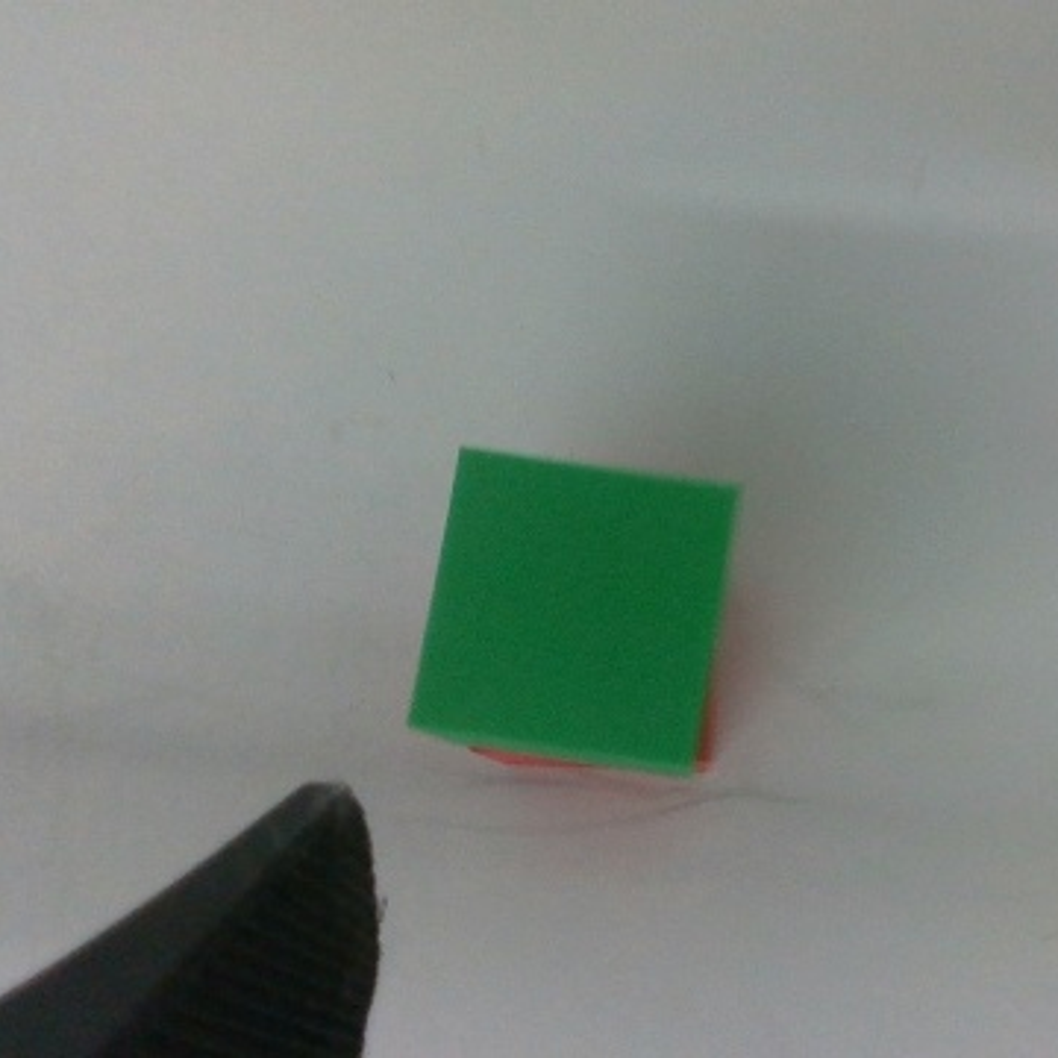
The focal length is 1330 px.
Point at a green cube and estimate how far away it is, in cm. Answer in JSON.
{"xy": [577, 603], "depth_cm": 24.0}
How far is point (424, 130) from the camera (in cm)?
37.0
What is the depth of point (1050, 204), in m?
0.369
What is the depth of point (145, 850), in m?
0.333
